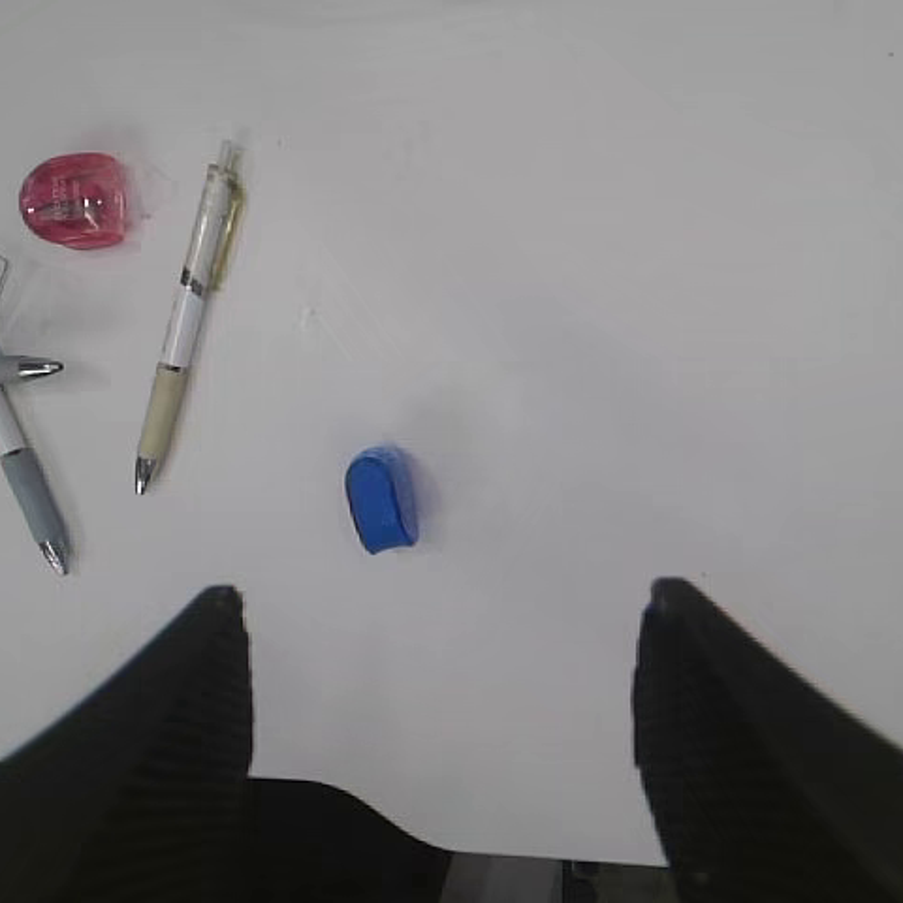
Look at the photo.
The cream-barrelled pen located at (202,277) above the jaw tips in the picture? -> yep
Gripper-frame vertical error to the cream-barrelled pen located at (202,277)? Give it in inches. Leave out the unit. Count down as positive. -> 1.2
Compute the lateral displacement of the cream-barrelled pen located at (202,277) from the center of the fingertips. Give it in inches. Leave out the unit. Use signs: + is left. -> 3.6
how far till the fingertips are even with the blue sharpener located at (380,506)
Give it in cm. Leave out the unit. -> 19.6
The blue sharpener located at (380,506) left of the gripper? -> yep
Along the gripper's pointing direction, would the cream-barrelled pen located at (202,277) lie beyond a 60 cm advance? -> nope
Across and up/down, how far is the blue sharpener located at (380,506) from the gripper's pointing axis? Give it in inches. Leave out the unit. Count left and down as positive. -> 0.7, 3.9
